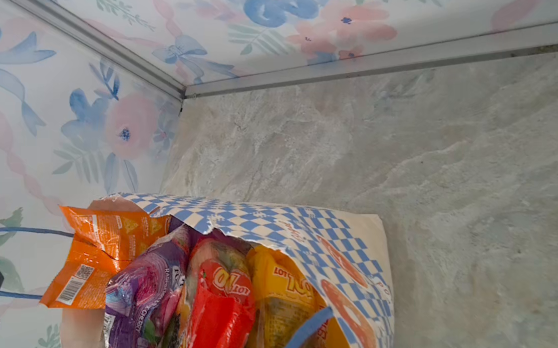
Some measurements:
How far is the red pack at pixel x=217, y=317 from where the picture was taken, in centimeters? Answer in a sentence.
The range from the camera to the red pack at pixel x=217, y=317 is 20.8 cm.
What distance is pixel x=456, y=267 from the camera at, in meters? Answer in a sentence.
In this image, the depth of pixel x=456, y=267 is roughly 0.384 m.
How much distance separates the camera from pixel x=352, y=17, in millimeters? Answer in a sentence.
The camera is separated from pixel x=352, y=17 by 477 mm.
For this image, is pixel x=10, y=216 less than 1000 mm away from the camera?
Yes
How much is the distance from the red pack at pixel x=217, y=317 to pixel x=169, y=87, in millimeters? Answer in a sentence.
The actual distance between the red pack at pixel x=217, y=317 and pixel x=169, y=87 is close to 683 mm.
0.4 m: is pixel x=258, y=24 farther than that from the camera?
Yes
